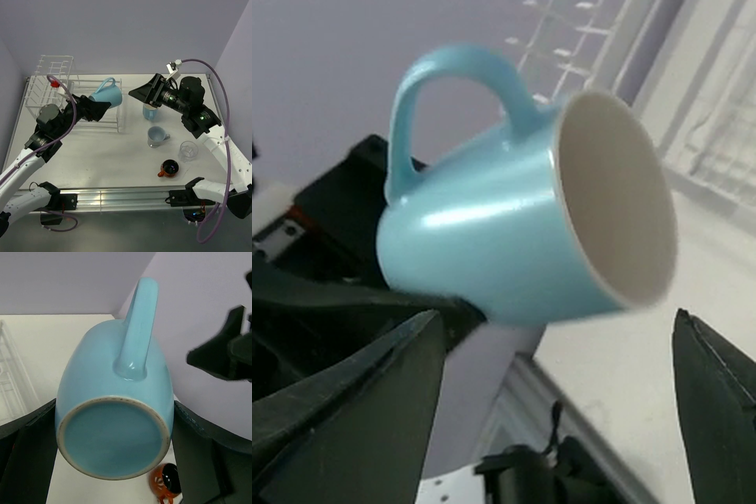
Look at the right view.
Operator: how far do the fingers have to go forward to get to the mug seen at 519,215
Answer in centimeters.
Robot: 5.2
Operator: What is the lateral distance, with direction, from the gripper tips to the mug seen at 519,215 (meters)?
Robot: left by 0.013
